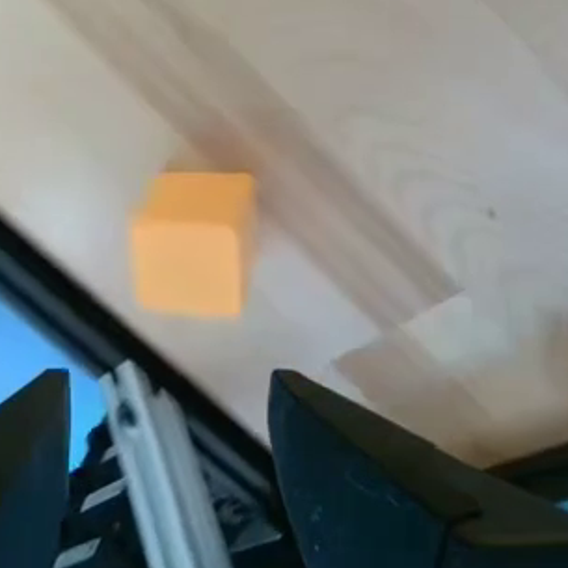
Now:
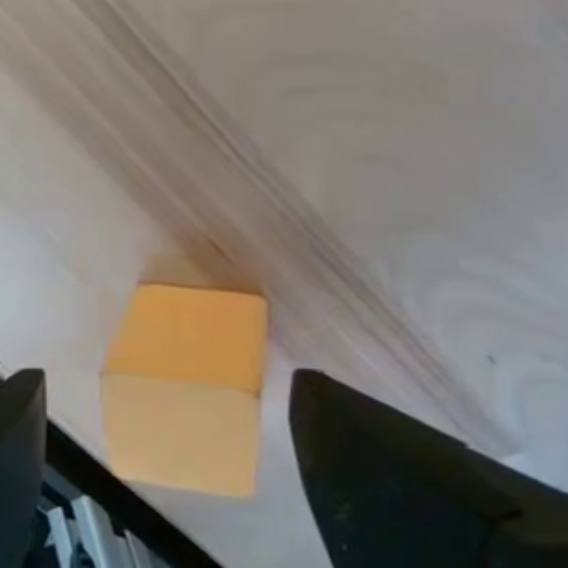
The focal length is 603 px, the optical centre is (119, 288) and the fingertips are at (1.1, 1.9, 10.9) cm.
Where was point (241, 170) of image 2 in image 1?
[230, 77]
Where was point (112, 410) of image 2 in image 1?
[136, 251]
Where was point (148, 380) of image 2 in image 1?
[160, 224]
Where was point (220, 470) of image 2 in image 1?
[213, 295]
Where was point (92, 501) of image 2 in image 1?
[133, 364]
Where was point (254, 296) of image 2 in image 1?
[244, 174]
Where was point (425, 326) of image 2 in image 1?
[375, 192]
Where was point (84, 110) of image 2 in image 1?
[112, 38]
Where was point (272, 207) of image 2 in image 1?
[255, 103]
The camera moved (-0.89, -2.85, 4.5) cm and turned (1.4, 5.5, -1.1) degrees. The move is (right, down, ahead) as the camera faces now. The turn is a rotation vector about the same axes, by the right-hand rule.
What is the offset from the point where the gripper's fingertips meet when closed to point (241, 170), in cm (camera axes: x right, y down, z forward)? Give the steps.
In image 1: (230, 77)
Lens distortion: small
Corrected for the turn = (230, 77) rotated by (-1.4, -5.5, 1.1) degrees = (174, 98)
Disparity in y = 98 - 170 = -72 px
Pixels from centre = 98 - 288 = -190 px
Depth = (focal length * move down - pixels from centre * move ahead) / disparity = (603 * (-2.85) - (-190) * 4.5) / (-72) = (-1718.55 - (-855)) / (-72) = -863.55 / (-72) = 12.0 cm
Right of the camera = (x - centre x) * depth / focal length = (241 - 119) * 12.0 / 603 = 2.4 cm
Down from the camera = (y - centre y) * depth / focal length = (170 - 288) * 12.0 / 603 = -2.3 cm
From the fingertips = (right, down, depth) - fingertips = (2.4, -2.3, 12.0) - (1.1, 1.9, 10.9) = (1.3, -4.2, 1.1) cm
If I closed now, would that point be between the fingertips? no
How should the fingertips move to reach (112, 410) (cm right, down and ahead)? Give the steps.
In image 1: (136, 251)
Lens distortion: small
Corrected for the turn = (136, 251) rotated by (-1.4, -5.5, 1.1) degrees = (79, 266)
Disparity in y = 266 - 410 = -144 px
Pixels from centre = 266 - 288 = -22 px
Depth = (focal length * move down - pixels from centre * move ahead) / disparity = (603 * (-2.85) - (-22) * 4.5) / (-144) = (-1718.55 - (-99)) / (-144) = -1619.55 / (-144) = 11.2 cm
Right of the camera = (x - centre x) * depth / focal length = (112 - 119) * 11.2 / 603 = -0.1 cm
Down from the camera = (y - centre y) * depth / focal length = (410 - 288) * 11.2 / 603 = 2.3 cm
From the fingertips = (right, down, depth) - fingertips = (-0.1, 2.3, 11.2) - (1.1, 1.9, 10.9) = (-1.2, 0.4, 0.3) cm
If I closed now, would that point be between the fingertips? yes
